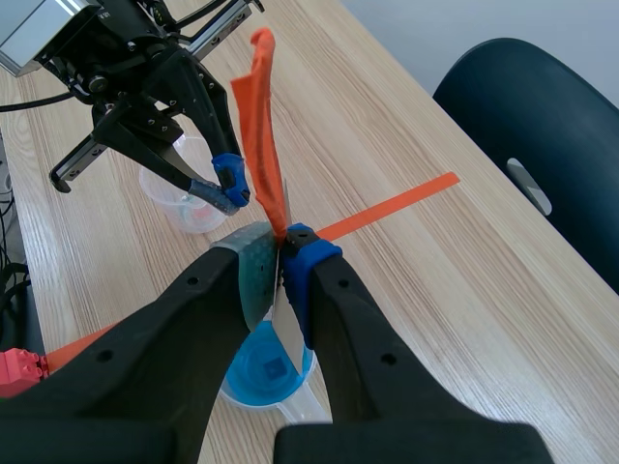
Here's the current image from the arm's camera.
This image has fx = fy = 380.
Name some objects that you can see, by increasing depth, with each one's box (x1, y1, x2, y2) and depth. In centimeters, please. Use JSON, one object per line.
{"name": "red toy brick", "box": [0, 349, 48, 398], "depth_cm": 36.4}
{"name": "clear plastic cup", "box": [220, 321, 331, 423], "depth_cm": 37.9}
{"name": "clear plastic cup", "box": [139, 135, 226, 234], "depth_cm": 41.4}
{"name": "dark blue chair", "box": [433, 39, 619, 293], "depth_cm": 56.4}

